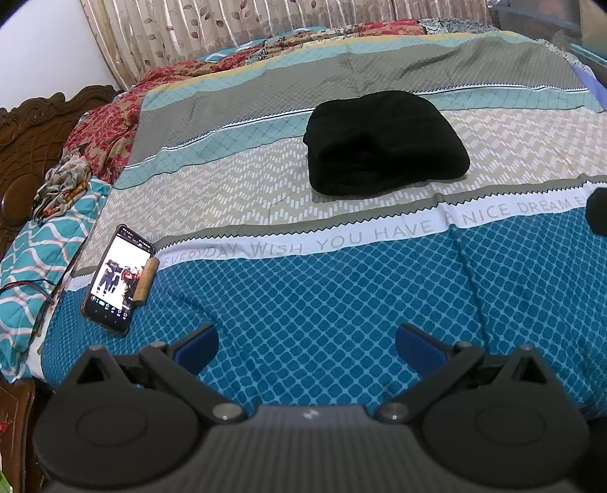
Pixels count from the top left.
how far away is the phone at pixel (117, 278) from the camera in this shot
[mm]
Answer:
roughly 326 mm
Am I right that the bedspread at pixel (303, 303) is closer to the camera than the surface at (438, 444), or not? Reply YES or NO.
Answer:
NO
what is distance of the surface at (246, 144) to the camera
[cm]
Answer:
roughly 56.3 cm
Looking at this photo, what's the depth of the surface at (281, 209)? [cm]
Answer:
roughly 37.5 cm
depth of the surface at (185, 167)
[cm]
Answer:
roughly 58.7 cm
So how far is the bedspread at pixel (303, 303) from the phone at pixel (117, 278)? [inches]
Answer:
roughly 10.5 in
